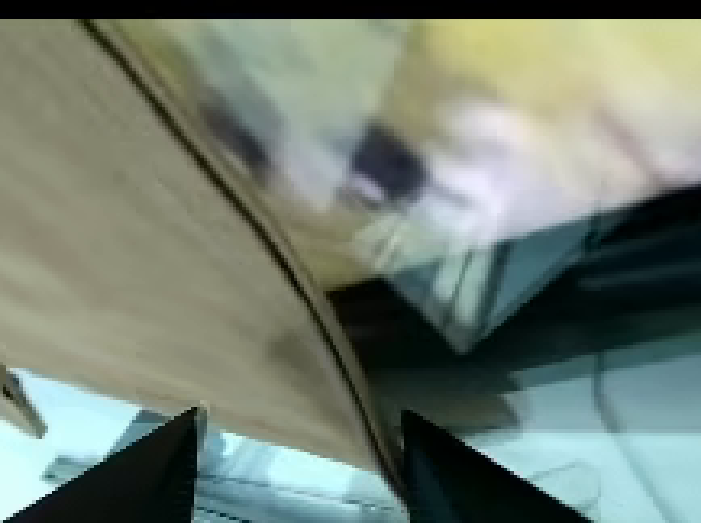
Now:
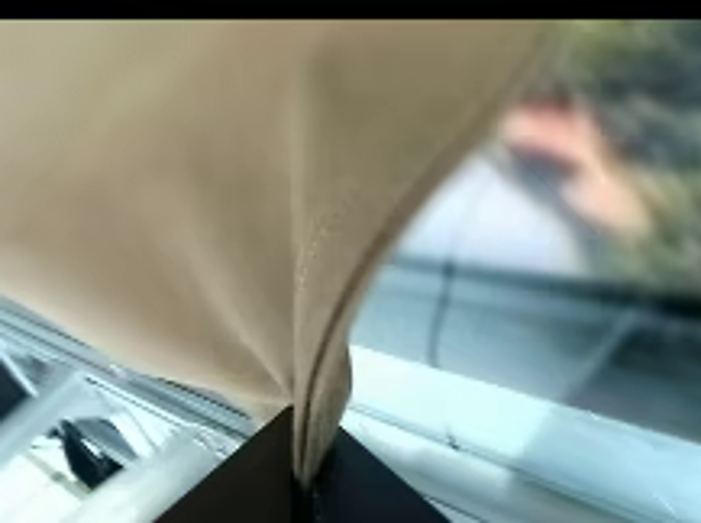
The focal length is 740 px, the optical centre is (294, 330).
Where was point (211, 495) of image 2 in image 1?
on the gripper
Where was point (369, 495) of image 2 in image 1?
on the gripper
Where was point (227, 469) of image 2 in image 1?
on the gripper
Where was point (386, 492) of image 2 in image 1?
on the gripper
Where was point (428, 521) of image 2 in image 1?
on the gripper
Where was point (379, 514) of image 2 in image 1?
on the gripper
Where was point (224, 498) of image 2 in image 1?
on the gripper
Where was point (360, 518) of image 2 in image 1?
on the gripper
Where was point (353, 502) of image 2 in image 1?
on the gripper
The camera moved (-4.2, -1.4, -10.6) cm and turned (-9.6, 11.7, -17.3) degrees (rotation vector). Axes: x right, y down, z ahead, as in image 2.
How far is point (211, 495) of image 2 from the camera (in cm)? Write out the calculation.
Match in image 1: it moves with the camera, so can't triangulate
Estimated depth: about 14.2 cm
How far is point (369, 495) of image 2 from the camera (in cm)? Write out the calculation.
Match in image 1: it moves with the camera, so can't triangulate
Estimated depth: about 14.3 cm
